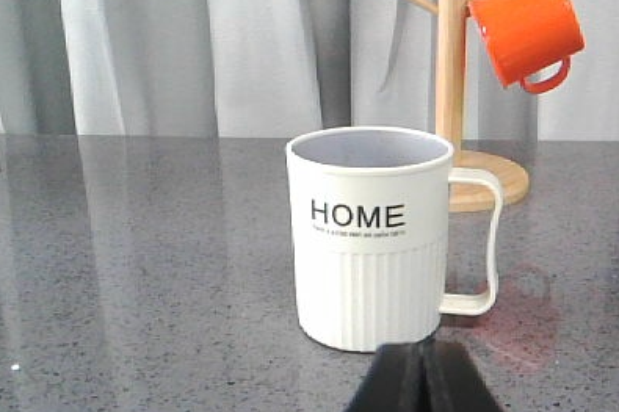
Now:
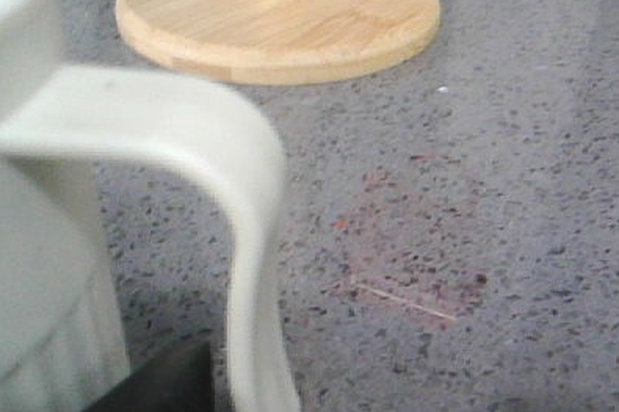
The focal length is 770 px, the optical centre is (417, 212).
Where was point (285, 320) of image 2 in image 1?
[476, 284]
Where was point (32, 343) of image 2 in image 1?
[440, 234]
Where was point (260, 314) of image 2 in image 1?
[495, 230]
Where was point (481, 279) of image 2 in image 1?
[554, 275]
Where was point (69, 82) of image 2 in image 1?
[455, 170]
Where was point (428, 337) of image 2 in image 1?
[533, 289]
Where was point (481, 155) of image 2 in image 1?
[553, 238]
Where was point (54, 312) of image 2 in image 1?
[443, 229]
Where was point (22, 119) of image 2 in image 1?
[451, 175]
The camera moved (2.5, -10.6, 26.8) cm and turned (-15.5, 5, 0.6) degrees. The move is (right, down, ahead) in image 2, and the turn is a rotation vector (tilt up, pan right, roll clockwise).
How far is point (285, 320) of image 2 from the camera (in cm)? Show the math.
In image 1: (476, 284)
Lens distortion: small
Without the rotation = (476, 284) rotated by (15.5, -5, -0.6) degrees = (408, 74)
Parallax in y = 74 - 320 = -246 px
Pixels from centre = 74 - 212 = -138 px
Depth = (focal length * move down - pixels from centre * move ahead) / parallax = (770 * (-10.6) - (-138) * 26.8) / (-246) = (-8162 - (-3698.4)) / (-246) = -4463.6 / (-246) = 18.1 cm
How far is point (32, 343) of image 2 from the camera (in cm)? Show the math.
In image 1: (440, 234)
Lens distortion: small
Without the rotation = (440, 234) rotated by (15.5, -5, -0.6) degrees = (371, 22)
Parallax in x = 371 - 32 = 339 px
Pixels from centre = 371 - 417 = -46 px
Depth = (focal length * move right - pixels from centre * move ahead) / parallax = (770 * 2.5 - (-46) * 26.8) / 339 = (1925 - (-1232.8)) / 339 = 3157.8 / 339 = 9.3 cm
